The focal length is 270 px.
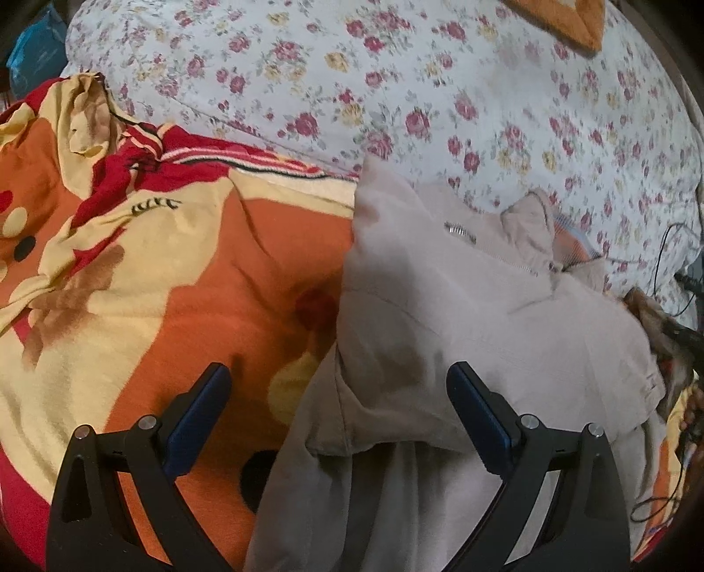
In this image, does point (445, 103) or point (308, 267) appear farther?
point (445, 103)

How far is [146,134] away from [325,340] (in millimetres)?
313

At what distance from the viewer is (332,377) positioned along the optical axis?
110 mm

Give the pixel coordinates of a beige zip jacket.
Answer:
[475, 325]

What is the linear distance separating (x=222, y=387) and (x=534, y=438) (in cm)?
11.0

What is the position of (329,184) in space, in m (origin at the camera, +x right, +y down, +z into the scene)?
(-0.009, -0.098, 0.240)

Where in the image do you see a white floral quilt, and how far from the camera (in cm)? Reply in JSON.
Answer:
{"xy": [396, 88], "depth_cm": 20.9}

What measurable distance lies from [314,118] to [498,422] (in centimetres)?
27.6

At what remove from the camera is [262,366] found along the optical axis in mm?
125

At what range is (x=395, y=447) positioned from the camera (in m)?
0.098

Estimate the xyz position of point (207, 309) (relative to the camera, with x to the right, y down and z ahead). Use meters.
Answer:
(-0.069, 0.011, 0.130)

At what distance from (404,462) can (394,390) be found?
1.28 inches

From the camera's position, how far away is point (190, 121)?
9.19 inches

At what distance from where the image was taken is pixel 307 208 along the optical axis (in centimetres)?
21.9

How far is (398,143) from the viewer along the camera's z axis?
0.768 feet

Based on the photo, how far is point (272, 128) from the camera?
23.7 cm

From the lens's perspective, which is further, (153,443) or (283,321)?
(283,321)

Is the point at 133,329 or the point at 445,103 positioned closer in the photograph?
the point at 133,329

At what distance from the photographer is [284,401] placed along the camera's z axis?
4.67 inches
